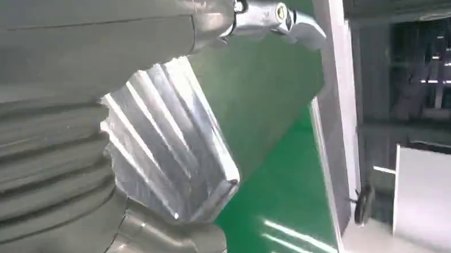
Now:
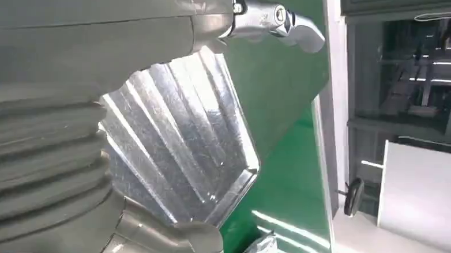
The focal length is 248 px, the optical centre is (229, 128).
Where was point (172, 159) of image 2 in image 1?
[135, 170]
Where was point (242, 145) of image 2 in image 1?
[218, 154]
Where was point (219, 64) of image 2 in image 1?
[185, 70]
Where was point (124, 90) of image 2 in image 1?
hidden
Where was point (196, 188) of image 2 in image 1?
[166, 200]
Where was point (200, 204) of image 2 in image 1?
[171, 217]
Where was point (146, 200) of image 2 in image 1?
hidden
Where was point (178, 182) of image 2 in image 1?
[143, 195]
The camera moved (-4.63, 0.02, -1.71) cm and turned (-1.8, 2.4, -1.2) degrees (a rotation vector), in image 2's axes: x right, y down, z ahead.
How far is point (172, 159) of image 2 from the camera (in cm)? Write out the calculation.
In image 1: (135, 170)
Lens distortion: small
With the camera's turn undone = (135, 170) rotated by (1.8, -2.4, 1.2) degrees = (123, 161)
Disparity in x = 123 - 172 = -49 px
Pixels from centre = 123 - 229 = -106 px
Depth = (focal length * move right - pixels from centre * move ahead) / disparity = (248 * (-4.63) - (-106) * (-1.71)) / (-49) = (-1148.24 - 181.26) / (-49) = -1329.5 / (-49) = 27.1 cm
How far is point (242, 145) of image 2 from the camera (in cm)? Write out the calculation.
In image 1: (218, 154)
Lens distortion: small
With the camera's turn undone = (218, 154) rotated by (1.8, -2.4, 1.2) degrees = (207, 146)
Disparity in x = 207 - 242 = -35 px
Pixels from centre = 207 - 229 = -22 px
Depth = (focal length * move right - pixels from centre * move ahead) / disparity = (248 * (-4.63) - (-22) * (-1.71)) / (-35) = (-1148.24 - 37.62) / (-35) = -1185.86 / (-35) = 33.9 cm
